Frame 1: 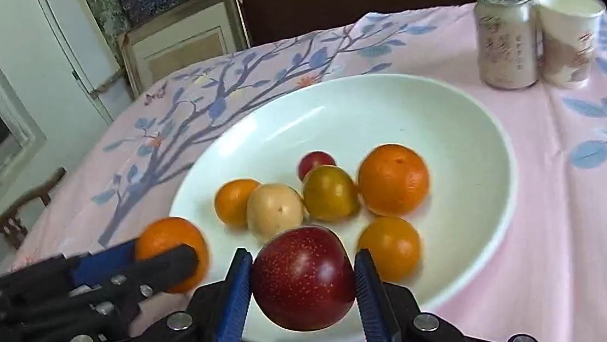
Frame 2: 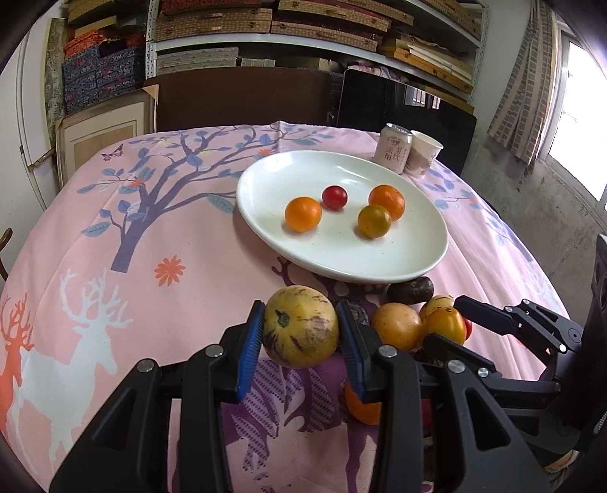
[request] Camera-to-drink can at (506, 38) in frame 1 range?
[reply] 24.4 cm
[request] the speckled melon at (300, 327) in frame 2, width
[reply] 3.5 cm
